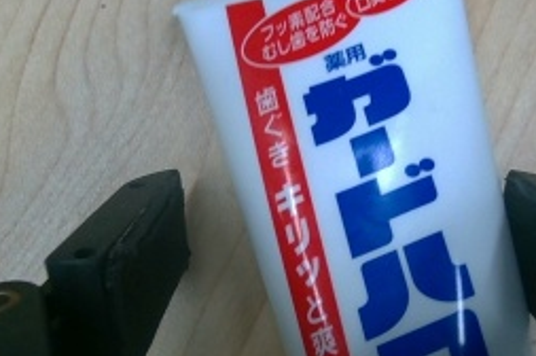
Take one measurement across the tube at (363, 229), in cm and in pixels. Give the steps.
Actual span ≈ 4.4 cm
Opposite edges: (257, 252), (501, 201)
Span in the image = sqrt((501 - 257)^2 + (252 - 201)^2) = 249 px
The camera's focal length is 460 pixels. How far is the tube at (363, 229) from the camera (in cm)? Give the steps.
Depth = focal length * actual span / span in the image = 460 * 4.4 / 249 = 8.1 cm
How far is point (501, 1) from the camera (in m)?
0.106
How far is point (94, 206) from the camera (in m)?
0.105
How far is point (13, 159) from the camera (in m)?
0.105
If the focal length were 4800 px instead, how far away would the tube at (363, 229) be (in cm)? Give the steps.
Depth = focal length * actual span / span in the image = 4800 * 4.4 / 249 = 84.8 cm
